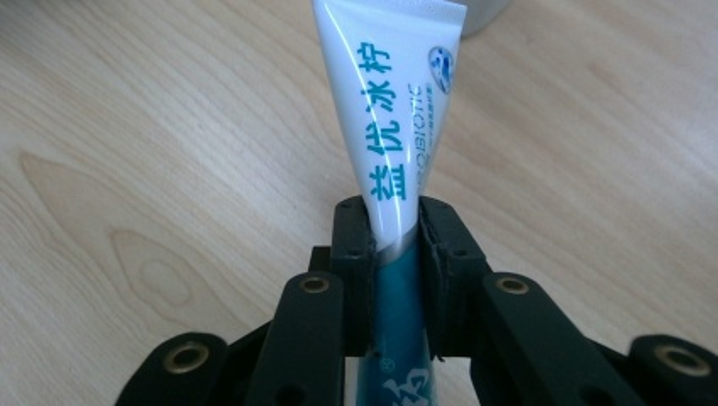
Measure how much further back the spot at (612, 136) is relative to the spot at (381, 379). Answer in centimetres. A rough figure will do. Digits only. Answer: 11
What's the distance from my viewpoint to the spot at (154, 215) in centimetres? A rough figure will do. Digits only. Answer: 16
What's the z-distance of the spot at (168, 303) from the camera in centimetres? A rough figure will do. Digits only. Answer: 15
